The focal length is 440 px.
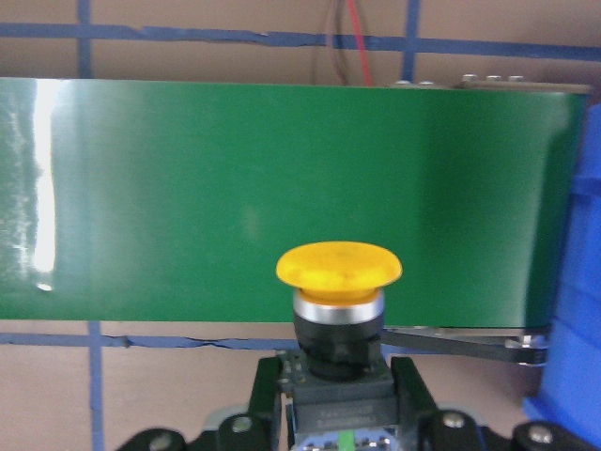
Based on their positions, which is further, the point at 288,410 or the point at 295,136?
the point at 295,136

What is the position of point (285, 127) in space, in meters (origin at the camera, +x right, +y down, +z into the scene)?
(-0.011, -0.059, 0.264)

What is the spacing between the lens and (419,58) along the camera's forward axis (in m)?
0.325

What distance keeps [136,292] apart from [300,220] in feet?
0.375

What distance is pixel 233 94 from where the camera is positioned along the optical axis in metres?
0.259

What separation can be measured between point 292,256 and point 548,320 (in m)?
0.218

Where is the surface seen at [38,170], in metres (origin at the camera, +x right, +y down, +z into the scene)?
(-0.160, -0.034, 0.265)

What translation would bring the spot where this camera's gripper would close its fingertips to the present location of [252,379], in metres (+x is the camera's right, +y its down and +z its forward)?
(-0.054, 0.072, 0.210)

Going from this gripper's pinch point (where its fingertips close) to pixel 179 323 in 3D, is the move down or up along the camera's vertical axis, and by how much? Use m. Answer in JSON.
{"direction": "down", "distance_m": 0.023}

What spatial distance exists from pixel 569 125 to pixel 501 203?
0.203ft

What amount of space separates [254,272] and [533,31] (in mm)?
272

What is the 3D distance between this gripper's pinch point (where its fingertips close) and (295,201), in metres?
0.135

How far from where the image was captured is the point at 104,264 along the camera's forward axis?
0.906 feet

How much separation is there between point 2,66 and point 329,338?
32.4cm

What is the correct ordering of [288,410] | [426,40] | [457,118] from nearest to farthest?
1. [288,410]
2. [457,118]
3. [426,40]

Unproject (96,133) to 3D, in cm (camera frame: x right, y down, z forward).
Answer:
(-12.4, -5.5, 26.2)

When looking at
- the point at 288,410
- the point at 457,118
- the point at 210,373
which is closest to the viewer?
the point at 288,410

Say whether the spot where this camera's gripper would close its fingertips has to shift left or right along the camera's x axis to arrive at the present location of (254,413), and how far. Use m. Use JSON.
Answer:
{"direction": "left", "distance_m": 0.025}

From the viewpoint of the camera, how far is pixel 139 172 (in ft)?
0.876

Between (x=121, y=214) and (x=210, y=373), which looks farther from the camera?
(x=210, y=373)

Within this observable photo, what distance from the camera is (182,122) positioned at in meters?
0.262

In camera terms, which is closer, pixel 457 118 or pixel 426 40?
pixel 457 118

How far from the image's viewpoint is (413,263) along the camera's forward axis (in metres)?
0.281

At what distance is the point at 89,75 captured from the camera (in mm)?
320

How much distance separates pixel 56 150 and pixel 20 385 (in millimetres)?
224

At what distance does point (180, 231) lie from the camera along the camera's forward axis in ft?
0.900

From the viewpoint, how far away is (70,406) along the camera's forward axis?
1.211 feet
